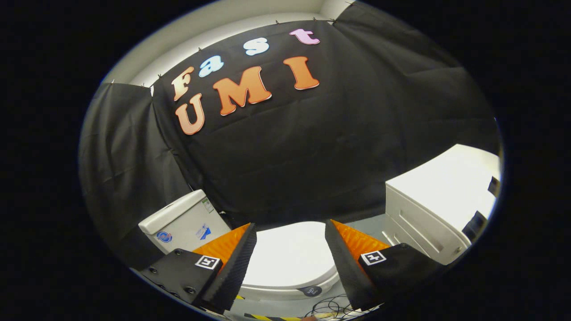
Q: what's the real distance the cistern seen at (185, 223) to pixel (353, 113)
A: 112.9 cm
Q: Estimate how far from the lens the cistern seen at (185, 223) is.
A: 40.6 cm
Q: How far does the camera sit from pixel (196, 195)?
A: 54.1 cm
